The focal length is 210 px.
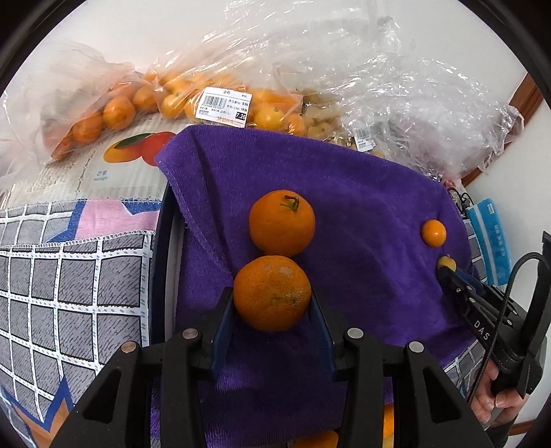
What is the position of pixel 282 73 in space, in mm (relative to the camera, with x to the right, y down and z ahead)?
(12, -177, 176)

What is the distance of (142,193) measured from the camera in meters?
0.144

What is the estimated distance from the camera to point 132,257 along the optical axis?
118 millimetres

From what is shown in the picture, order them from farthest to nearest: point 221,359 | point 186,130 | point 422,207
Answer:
point 422,207 > point 186,130 > point 221,359

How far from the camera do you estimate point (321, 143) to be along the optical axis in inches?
6.63

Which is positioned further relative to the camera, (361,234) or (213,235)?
(361,234)

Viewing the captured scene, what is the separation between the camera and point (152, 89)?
171mm

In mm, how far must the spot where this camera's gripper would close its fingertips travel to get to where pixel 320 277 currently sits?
39

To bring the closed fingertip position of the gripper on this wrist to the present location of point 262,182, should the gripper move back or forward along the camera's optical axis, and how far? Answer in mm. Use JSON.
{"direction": "forward", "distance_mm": 36}

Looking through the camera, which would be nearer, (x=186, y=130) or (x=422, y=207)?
(x=186, y=130)

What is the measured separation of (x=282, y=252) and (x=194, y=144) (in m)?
0.099

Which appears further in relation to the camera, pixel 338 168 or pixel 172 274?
pixel 338 168

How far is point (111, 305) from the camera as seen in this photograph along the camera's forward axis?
0.333 ft

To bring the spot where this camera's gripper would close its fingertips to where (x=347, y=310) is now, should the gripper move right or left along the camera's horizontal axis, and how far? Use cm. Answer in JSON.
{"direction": "right", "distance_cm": 5.6}

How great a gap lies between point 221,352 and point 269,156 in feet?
0.471

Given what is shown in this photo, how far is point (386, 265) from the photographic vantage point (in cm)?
16.8

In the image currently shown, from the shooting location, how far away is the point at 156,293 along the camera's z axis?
9.5 cm

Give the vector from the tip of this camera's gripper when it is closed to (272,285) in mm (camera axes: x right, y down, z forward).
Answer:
(1, -13, -33)

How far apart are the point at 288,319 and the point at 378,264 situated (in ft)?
0.347

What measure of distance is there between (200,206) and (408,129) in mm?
240

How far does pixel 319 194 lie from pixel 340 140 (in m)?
0.075

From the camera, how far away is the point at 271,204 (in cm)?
12.3

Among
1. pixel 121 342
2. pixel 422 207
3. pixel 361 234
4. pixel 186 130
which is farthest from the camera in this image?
pixel 422 207

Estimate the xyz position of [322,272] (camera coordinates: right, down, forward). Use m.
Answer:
(0.037, 0.024, 0.149)

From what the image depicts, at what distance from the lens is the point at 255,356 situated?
0.114 meters

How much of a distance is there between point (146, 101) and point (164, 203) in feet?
0.557

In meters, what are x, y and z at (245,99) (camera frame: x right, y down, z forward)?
(-0.025, -0.135, 0.170)
